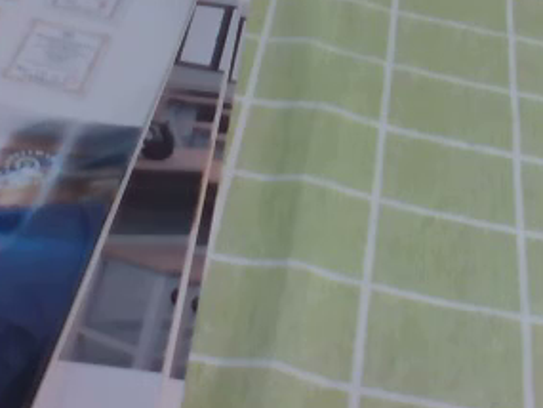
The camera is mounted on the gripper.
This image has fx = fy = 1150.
The camera is separated from point (362, 103) by 43 cm.
From the lens, point (109, 262) is about 32 cm away.
Looking at point (319, 311) and point (517, 178), what sits nearer the lens is point (319, 311).
From the lens, point (471, 290) is about 37 cm away.
